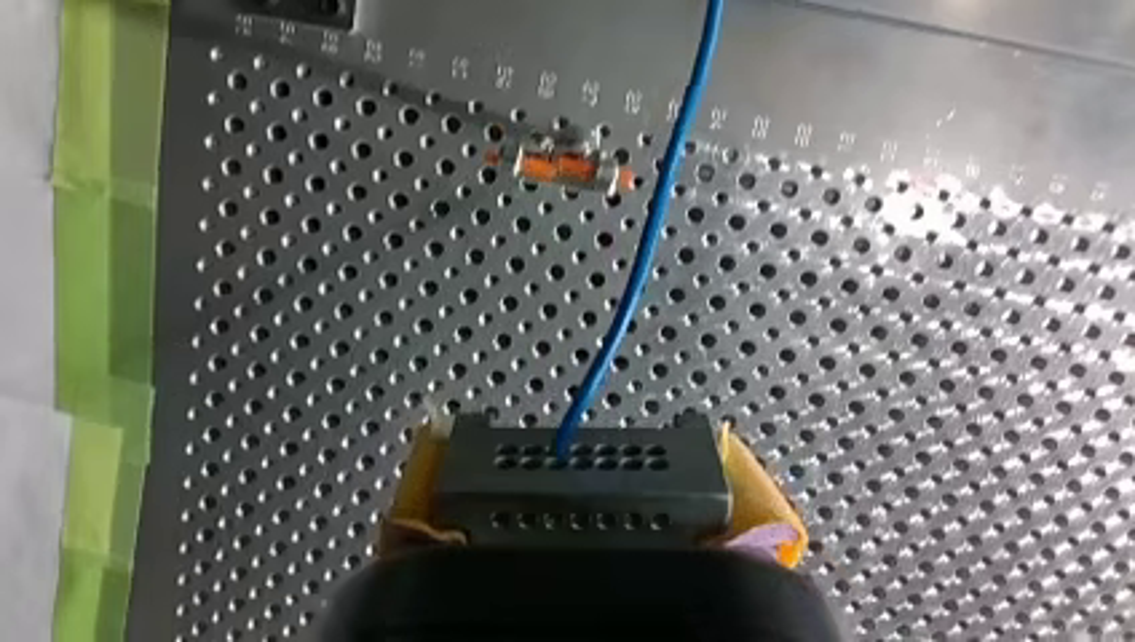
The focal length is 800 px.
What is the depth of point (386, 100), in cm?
37.3
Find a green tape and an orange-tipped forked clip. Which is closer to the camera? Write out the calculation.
Green tape: pixel (111, 30), depth ≈ 36.9 cm
Orange-tipped forked clip: pixel (584, 169), depth ≈ 22.4 cm
Depths: 22.4 < 36.9
Closer: orange-tipped forked clip
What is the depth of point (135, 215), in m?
0.392
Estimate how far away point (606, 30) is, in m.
0.362
